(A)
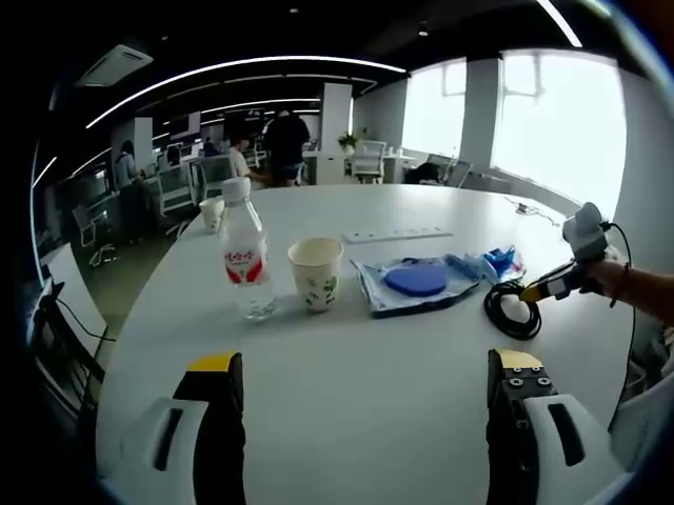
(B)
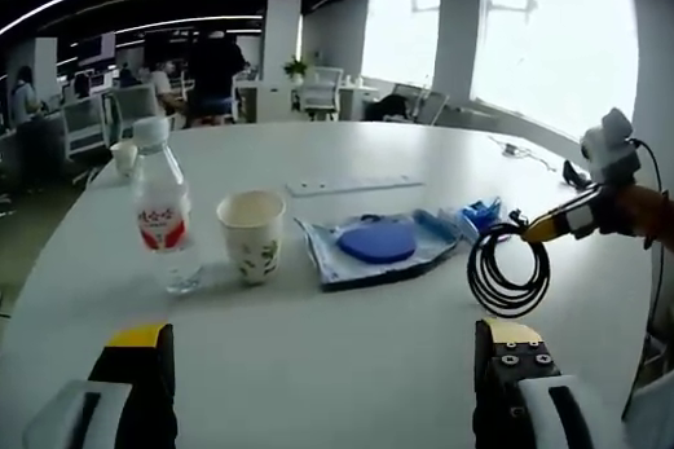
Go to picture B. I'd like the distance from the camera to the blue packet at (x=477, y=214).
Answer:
~393 mm.
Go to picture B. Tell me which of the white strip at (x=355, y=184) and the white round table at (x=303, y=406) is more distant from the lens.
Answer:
The white strip.
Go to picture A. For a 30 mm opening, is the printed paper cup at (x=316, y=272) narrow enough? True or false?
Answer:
False.
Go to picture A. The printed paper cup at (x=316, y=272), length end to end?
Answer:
~99 mm.
